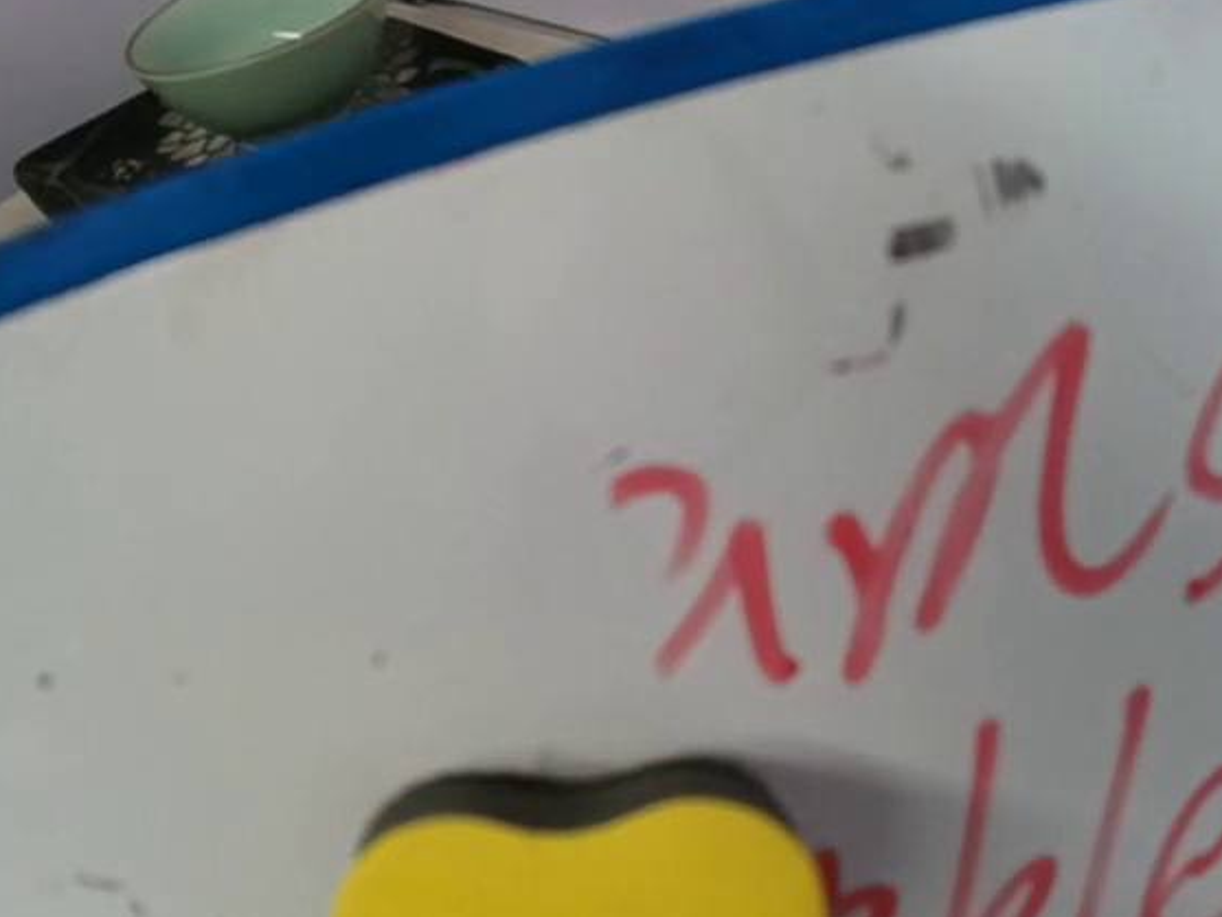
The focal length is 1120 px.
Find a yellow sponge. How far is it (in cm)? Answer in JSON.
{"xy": [580, 915], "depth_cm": 7.5}
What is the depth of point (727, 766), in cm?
9.6
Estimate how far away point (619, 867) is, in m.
0.076
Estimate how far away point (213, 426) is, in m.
0.086
